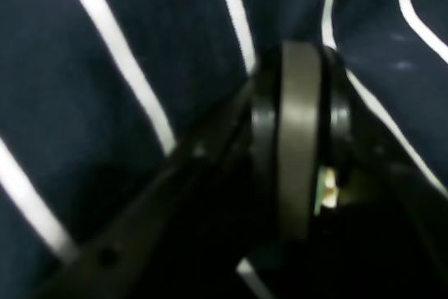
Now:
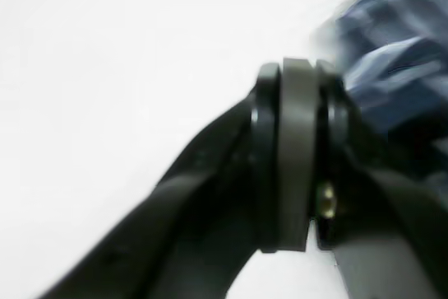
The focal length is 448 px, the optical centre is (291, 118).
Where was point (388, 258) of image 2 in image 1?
on the gripper
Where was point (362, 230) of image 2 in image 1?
on the gripper
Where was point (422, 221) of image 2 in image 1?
on the gripper
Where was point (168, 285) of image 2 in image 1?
on the gripper
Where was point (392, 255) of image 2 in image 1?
on the gripper
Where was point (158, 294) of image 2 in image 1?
on the gripper
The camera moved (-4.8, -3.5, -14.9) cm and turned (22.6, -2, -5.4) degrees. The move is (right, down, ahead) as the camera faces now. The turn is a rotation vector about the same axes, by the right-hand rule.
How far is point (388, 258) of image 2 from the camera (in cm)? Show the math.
In image 1: it moves with the camera, so can't triangulate
Depth ~ 7.3 cm
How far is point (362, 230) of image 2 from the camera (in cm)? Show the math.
In image 1: it moves with the camera, so can't triangulate
Depth ~ 8.5 cm
